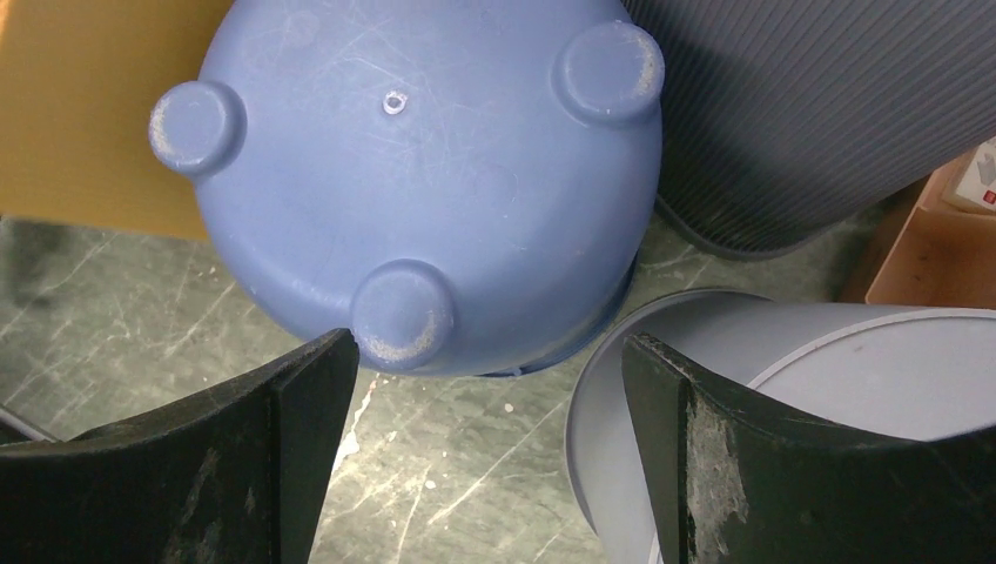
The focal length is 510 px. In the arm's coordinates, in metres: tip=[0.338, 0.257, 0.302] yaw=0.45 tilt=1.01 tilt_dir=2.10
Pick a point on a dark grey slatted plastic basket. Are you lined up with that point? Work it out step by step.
Dark grey slatted plastic basket: pixel (832, 93)
Where the gripper would land if it went straight down: (507, 344)
Offset right in the image ≈ 0.133 m
Offset up in the image ≈ 0.103 m
Image right, in the arm's axes = (cos(yaw), sin(yaw)) = (cos(0.45), sin(0.45)) = (0.900, 0.435)
Image up, in the arm's axes = (-sin(yaw), cos(yaw)) = (-0.435, 0.900)
Move = offset right × image right + offset up × image up = 0.133 × (0.900, 0.435) + 0.103 × (-0.435, 0.900) = (0.075, 0.151) m
New position = tip + move = (0.338, 0.257) + (0.075, 0.151) = (0.413, 0.408) m
Length of the move = √(0.075² + 0.151²) = 0.169 m
Lined up (within 0.02 m)? 0.169 ≥ 0.02, so no
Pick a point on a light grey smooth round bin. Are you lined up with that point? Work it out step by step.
Light grey smooth round bin: pixel (880, 367)
Where the gripper would land if it went straight down: (507, 344)
Offset right in the image ≈ 0.119 m
Offset up in the image ≈ -0.007 m
Image right, in the arm's axes = (cos(yaw), sin(yaw)) = (cos(0.45), sin(0.45)) = (0.900, 0.435)
Image up, in the arm's axes = (-sin(yaw), cos(yaw)) = (-0.435, 0.900)
Move = offset right × image right + offset up × image up = 0.119 × (0.900, 0.435) + (-0.007) × (-0.435, 0.900) = (0.110, 0.045) m
New position = tip + move = (0.338, 0.257) + (0.110, 0.045) = (0.448, 0.302) m
Length of the move = √(0.110² + 0.045²) = 0.119 m
Lined up (within 0.02 m)? 0.119 ≥ 0.02, so no
